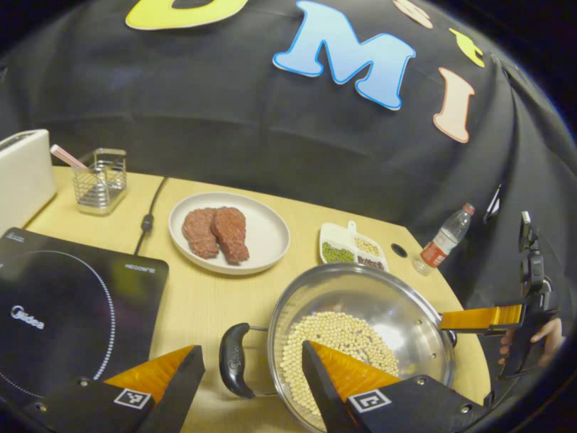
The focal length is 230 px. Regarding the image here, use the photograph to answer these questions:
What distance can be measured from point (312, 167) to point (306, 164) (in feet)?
0.070

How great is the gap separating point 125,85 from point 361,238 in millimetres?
720

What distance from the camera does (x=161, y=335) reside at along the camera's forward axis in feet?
0.636

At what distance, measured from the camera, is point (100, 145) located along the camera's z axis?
412mm

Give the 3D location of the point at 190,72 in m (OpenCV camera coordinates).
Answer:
(-0.200, -0.382, 0.381)

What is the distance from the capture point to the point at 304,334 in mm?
254

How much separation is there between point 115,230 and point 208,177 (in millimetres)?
305

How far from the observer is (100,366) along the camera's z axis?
0.095 meters

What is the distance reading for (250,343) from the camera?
22.8 centimetres

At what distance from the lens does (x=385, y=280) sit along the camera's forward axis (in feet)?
1.065

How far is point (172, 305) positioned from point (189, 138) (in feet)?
1.425

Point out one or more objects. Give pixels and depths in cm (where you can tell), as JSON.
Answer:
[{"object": "plate", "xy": [267, 234], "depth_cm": 42.6}, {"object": "wire holder", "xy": [100, 177]}, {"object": "white toaster", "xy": [1, 188]}, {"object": "black induction cooktop", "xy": [50, 309]}, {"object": "steel pot", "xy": [390, 309], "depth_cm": 31.5}]

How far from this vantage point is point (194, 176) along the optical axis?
547 millimetres

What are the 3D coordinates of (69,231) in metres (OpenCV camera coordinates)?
(-0.362, 0.018, 0.245)

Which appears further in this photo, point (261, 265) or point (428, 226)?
point (428, 226)

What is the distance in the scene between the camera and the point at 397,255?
585mm

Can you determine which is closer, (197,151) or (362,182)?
(197,151)

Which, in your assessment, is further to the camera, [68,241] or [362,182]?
[362,182]
